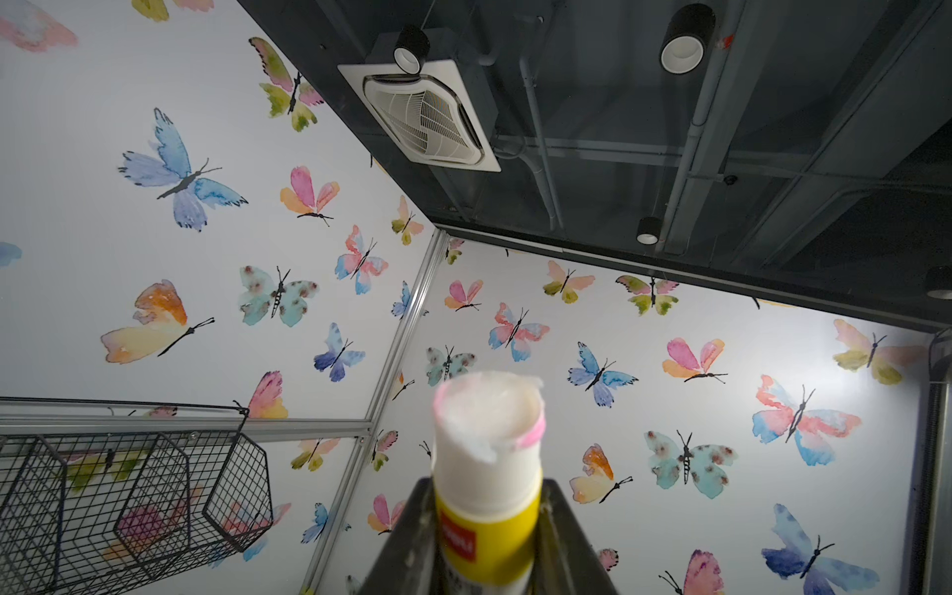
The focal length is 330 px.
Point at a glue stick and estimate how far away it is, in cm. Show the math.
Location: (477, 455)
Edges: (433, 482), (541, 484)
Size in pixels = sqrt((541 - 433)^2 + (484 - 482)^2) = 108 px
True size: about 2.3 cm
Depth = focal length * true size / size in pixels = 330 * 2.3 / 108 = 7.0 cm
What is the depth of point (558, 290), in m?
0.83
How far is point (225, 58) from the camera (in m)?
0.47
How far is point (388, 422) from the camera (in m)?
0.91
